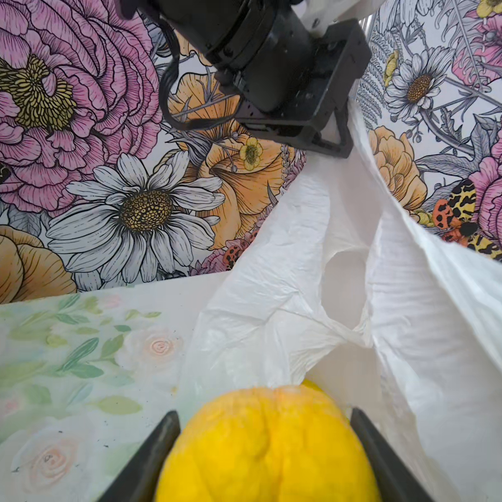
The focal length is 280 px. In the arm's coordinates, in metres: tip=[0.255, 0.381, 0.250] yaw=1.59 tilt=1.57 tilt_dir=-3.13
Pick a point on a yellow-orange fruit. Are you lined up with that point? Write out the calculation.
Yellow-orange fruit: at (266, 452)
Spot straight below the gripper: (261, 426)
Offset right in the image ≈ -0.001 m
Offset up in the image ≈ -0.019 m
Image right, in the arm's axes = (cos(yaw), sin(yaw)) = (cos(1.59), sin(1.59)) = (-0.019, 1.000)
Image up, in the arm's axes = (-sin(yaw), cos(yaw)) = (-1.000, -0.019)
Move = offset right * image right + offset up * image up = -0.001 * (-0.019, 1.000) + (-0.019) * (-1.000, -0.019) = (0.019, -0.001) m
New position = tip + move = (0.255, 0.381) + (0.019, -0.001) = (0.274, 0.380) m
Distance to move = sqrt(0.019^2 + (-0.001)^2) = 0.019 m
Lined up (within 0.02 m)? 0.019 < 0.02, so yes
